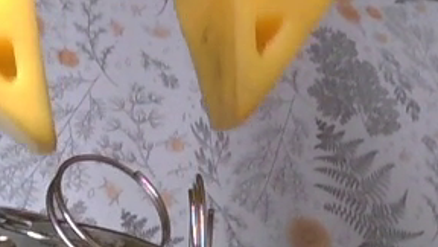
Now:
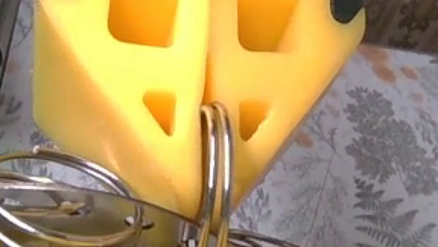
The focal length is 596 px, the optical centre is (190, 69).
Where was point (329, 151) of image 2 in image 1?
[291, 92]
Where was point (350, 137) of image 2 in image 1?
[312, 78]
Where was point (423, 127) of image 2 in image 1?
[386, 67]
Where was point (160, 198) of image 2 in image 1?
moved
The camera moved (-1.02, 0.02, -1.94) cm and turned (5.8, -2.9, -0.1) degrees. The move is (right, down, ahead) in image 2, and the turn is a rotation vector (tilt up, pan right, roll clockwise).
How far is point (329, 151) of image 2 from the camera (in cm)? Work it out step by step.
Match in image 1: (291, 92)
Lens distortion: small
Corrected for the turn = (291, 92) rotated by (-5.8, 2.9, 0.1) degrees = (323, 154)
Shift in x = 323 - 329 = -6 px, too small to triangulate
Estimated depth ≈ 62.8 cm
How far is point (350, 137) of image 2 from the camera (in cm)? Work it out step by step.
Match in image 1: (312, 78)
Lens distortion: small
Corrected for the turn = (312, 78) rotated by (-5.8, 2.9, 0.1) degrees = (345, 139)
Shift in x = 345 - 350 = -5 px, too small to triangulate
Estimated depth ≈ 65.2 cm
